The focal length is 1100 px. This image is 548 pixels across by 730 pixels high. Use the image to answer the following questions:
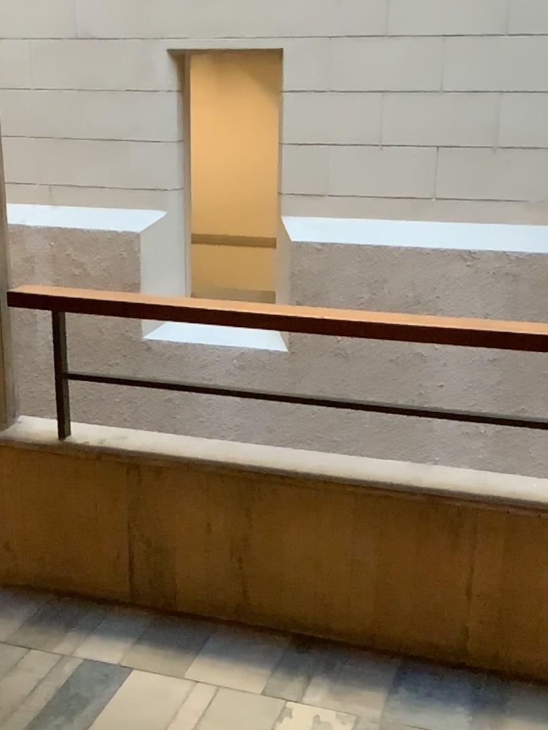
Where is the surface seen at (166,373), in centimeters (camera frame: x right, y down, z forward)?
(-31, 3, 316)

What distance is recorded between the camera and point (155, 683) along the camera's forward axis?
2.83 metres

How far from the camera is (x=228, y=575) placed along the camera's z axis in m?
3.12

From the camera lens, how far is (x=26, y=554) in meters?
3.29

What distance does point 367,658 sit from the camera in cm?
299

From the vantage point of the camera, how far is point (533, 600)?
9.43 feet

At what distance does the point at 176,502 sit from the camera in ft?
10.2

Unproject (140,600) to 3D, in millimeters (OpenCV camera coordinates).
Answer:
(-398, 704, 3221)

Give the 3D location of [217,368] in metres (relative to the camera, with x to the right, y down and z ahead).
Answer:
(-0.16, 0.01, 3.12)

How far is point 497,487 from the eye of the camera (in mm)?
2828

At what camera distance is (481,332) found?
9.28 ft

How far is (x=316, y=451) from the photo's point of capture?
3057 mm
